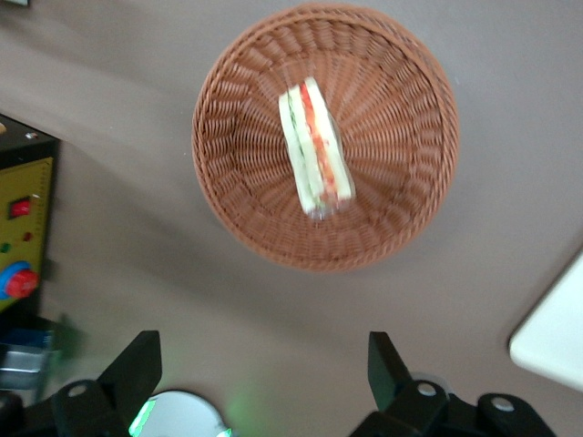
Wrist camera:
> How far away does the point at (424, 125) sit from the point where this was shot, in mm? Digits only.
393
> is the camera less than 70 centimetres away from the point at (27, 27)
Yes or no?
Yes.
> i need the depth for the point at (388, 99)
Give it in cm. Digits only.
40.1
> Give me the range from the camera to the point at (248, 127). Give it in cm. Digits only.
43.5
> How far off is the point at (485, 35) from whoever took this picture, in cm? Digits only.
37.5
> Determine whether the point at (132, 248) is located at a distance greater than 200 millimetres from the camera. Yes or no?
Yes.
